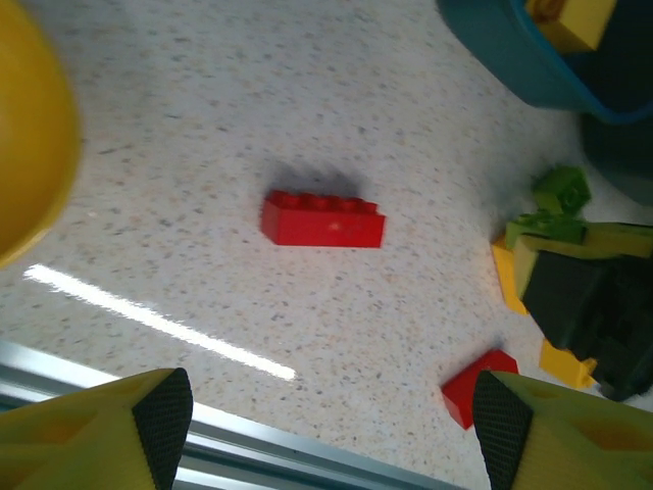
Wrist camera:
Which vertical edge of the frame is not the closest one to the yellow brick near (504, 257), left or right?

Left.

A list of the two items meant to run from right to left was accidentally written left to right. Which item heads that mistaken list, the long red plastic brick near (304, 219) or the yellow cube near (572, 25)?

The long red plastic brick.

Which side of the long red plastic brick near (304, 219), right or left in the camera view, faces away from the yellow brick near (504, 257)?

Left.

